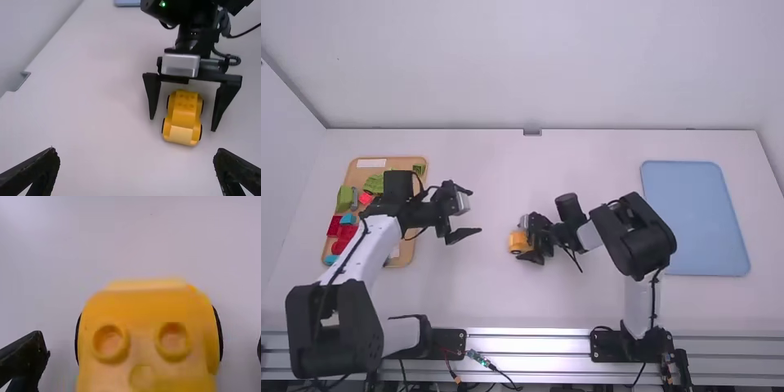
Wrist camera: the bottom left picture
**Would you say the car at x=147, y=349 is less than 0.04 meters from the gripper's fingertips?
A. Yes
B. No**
A.

